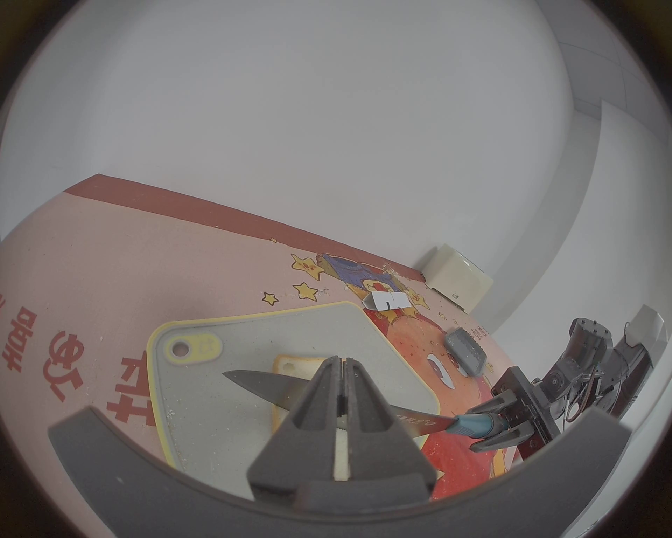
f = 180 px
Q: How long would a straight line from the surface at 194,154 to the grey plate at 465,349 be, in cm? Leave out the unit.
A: 70.6
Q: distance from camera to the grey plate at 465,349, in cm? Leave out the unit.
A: 34.4
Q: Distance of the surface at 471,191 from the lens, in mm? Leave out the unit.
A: 566
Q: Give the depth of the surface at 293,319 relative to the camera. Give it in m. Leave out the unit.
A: 0.198
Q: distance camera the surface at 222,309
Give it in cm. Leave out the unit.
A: 16.1
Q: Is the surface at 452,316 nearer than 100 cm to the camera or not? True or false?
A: true
